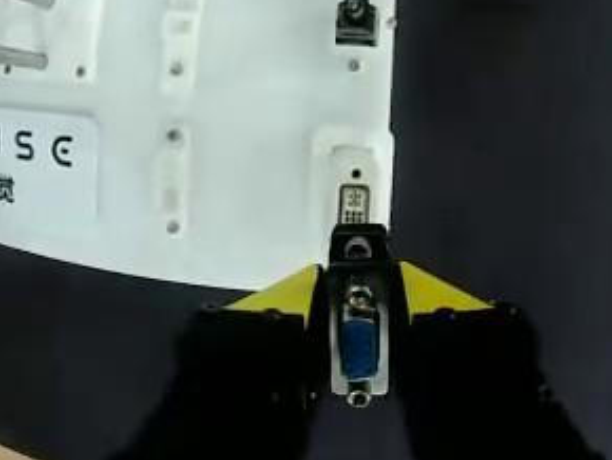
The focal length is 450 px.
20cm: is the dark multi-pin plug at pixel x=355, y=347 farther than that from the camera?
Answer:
No.
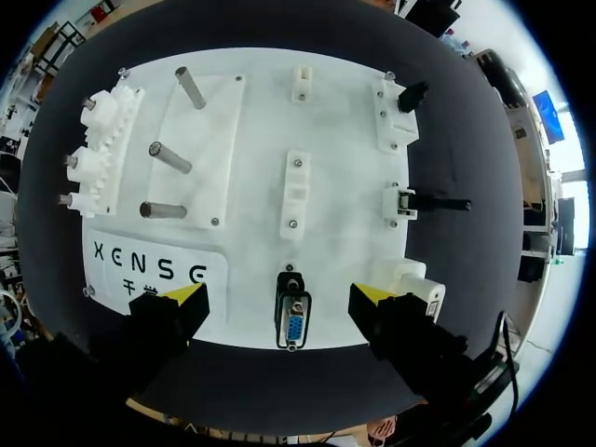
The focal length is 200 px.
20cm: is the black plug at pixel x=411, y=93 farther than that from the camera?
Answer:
No.
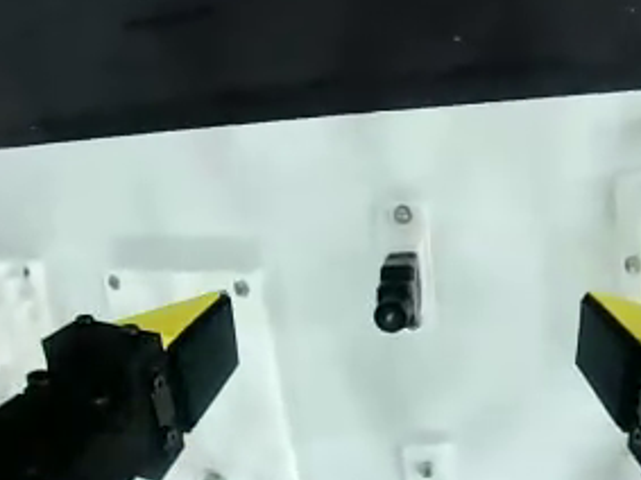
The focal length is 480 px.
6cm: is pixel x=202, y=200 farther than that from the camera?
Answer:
Yes.
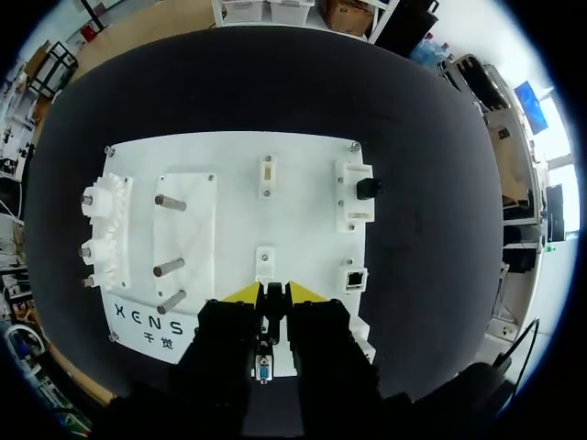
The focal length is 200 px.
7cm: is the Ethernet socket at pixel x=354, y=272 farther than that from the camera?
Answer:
Yes.
